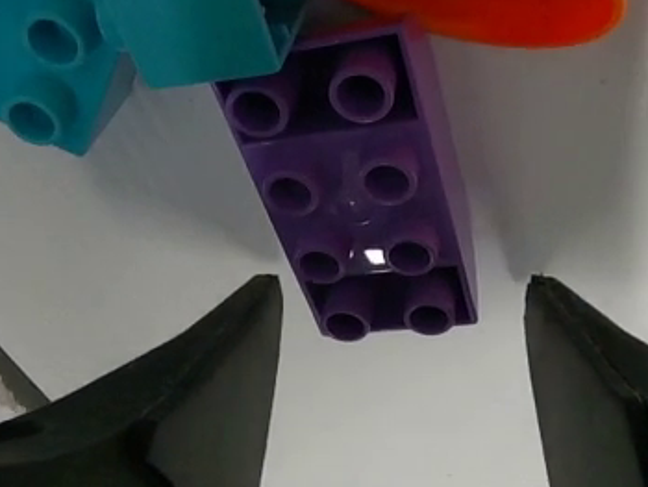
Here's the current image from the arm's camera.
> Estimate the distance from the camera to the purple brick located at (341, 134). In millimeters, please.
111
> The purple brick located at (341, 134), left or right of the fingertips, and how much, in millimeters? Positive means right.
-8
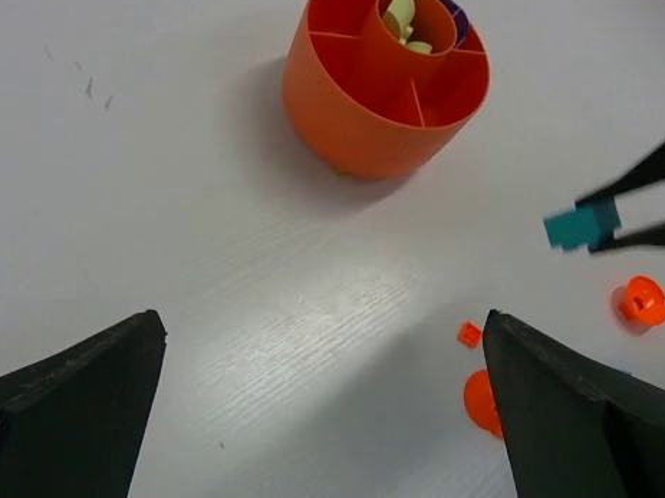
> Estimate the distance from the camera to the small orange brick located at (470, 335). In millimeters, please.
448
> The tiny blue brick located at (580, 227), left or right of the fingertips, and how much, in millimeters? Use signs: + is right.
140
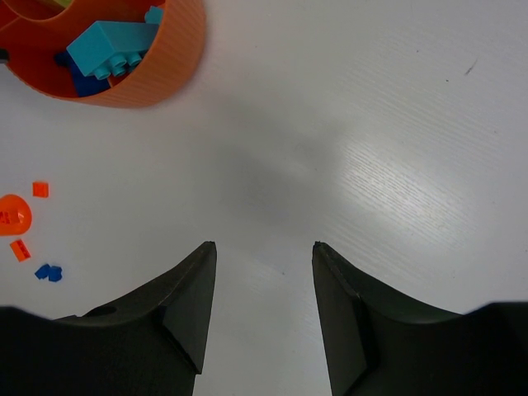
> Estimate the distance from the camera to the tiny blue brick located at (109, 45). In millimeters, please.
192
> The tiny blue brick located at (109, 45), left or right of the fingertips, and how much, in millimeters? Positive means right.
-92
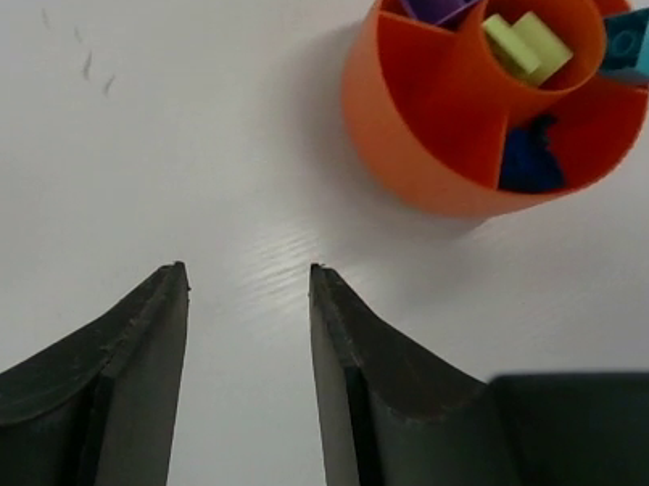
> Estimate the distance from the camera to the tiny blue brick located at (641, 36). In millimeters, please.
298
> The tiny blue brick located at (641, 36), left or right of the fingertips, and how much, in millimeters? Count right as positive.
184
